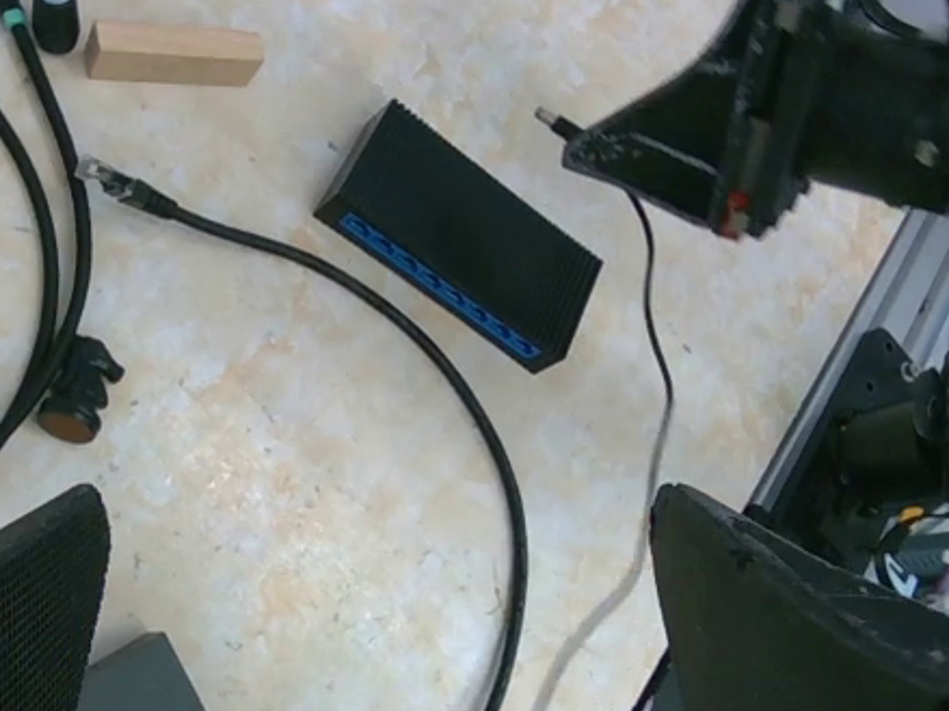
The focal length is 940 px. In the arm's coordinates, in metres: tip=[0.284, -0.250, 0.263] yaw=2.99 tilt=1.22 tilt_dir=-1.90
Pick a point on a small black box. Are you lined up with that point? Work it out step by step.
Small black box: pixel (420, 206)
Where the gripper would land if lowered straight down: (107, 618)
Error right in the image ≈ 0.124 m
Error up in the image ≈ 0.194 m
Image right, in the arm's axes = (cos(yaw), sin(yaw)) = (cos(2.99), sin(2.99)) = (-0.989, 0.151)
Image up, in the arm's axes = (-sin(yaw), cos(yaw)) = (-0.151, -0.989)
Move = error right × image right + error up × image up = 0.124 × (-0.989, 0.151) + 0.194 × (-0.151, -0.989) = (-0.152, -0.173) m
Target = tip + move = (0.284, -0.250) + (-0.152, -0.173) = (0.132, -0.423) m
Distance to move = √((-0.152)² + (-0.173)²) = 0.230 m
Lined up (within 0.02 m)? 0.230 ≥ 0.02, so no
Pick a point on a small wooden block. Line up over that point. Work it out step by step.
Small wooden block: pixel (139, 52)
Where the gripper would land if lowered straight down: (107, 618)
Error right in the image ≈ -0.013 m, after correcting for the viewing angle (in raw pixels, the point is right of the landing spot)
Error up in the image ≈ 0.234 m
Image right, in the arm's axes = (cos(yaw), sin(yaw)) = (cos(2.99), sin(2.99)) = (-0.989, 0.151)
Image up, in the arm's axes = (-sin(yaw), cos(yaw)) = (-0.151, -0.989)
Move = error right × image right + error up × image up = -0.013 × (-0.989, 0.151) + 0.234 × (-0.151, -0.989) = (-0.022, -0.233) m
Target = tip + move = (0.284, -0.250) + (-0.022, -0.233) = (0.262, -0.483) m
Distance to move = √((-0.022)² + (-0.233)²) = 0.234 m
Lined up already (within 0.02 m)? 0.234 ≥ 0.02, so no
